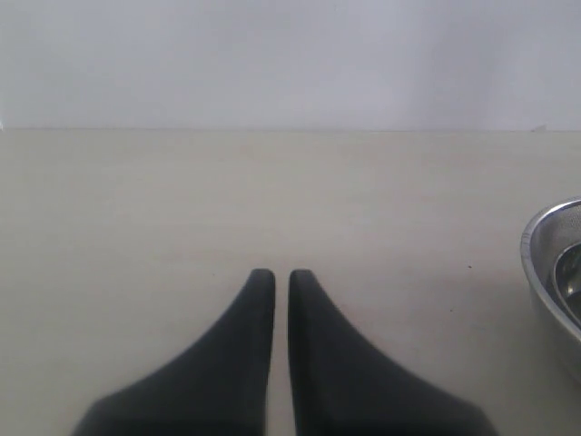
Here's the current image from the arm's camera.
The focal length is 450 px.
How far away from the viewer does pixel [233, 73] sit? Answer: about 640 mm
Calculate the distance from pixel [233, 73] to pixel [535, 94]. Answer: about 431 mm
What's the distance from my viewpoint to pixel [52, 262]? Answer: about 425 mm
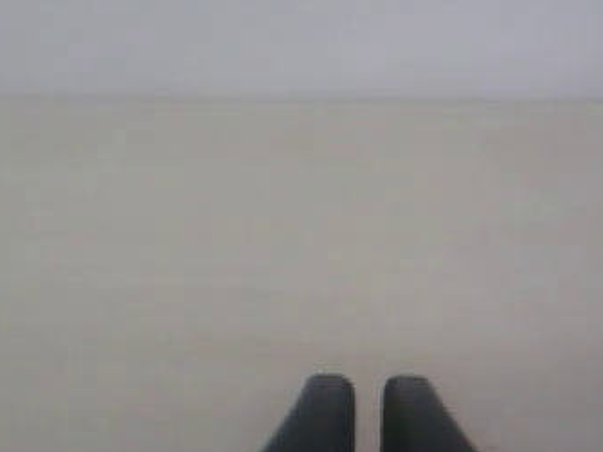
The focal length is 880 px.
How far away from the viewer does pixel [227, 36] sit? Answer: about 670 mm
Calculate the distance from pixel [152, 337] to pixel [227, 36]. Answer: about 298 mm
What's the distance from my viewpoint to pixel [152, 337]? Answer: about 446 mm
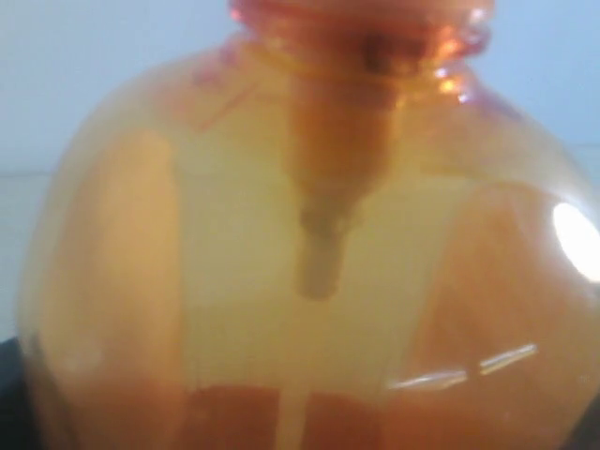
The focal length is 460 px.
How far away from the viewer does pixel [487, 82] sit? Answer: about 541 mm
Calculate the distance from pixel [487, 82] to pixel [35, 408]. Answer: about 567 mm
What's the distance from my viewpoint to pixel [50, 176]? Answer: about 447 mm
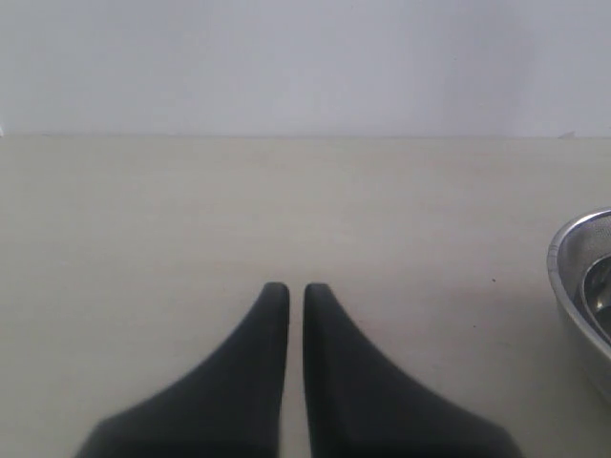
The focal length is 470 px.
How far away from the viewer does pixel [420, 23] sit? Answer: about 595 mm
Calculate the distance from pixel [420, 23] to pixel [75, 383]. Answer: about 537 mm
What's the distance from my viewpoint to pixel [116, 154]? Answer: about 645 mm
